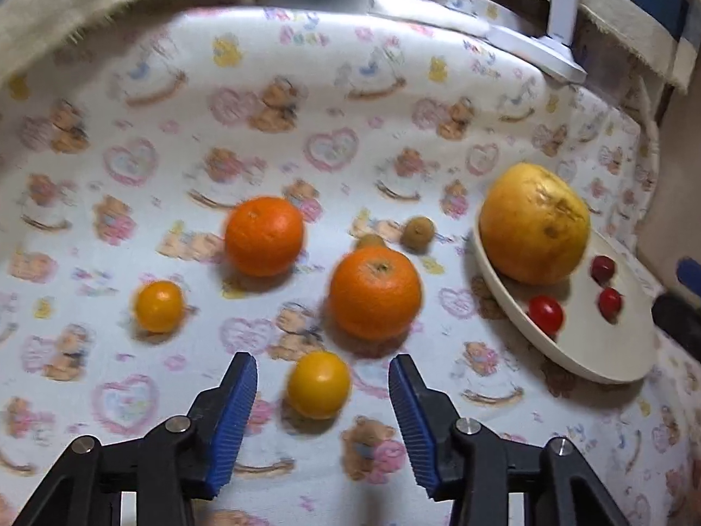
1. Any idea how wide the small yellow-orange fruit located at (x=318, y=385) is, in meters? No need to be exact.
0.03 m
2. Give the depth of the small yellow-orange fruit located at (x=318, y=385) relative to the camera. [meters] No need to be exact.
0.13 m
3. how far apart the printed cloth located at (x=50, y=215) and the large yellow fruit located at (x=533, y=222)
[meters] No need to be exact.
0.32 m
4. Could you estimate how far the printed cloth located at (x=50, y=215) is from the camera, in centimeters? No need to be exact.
17 cm
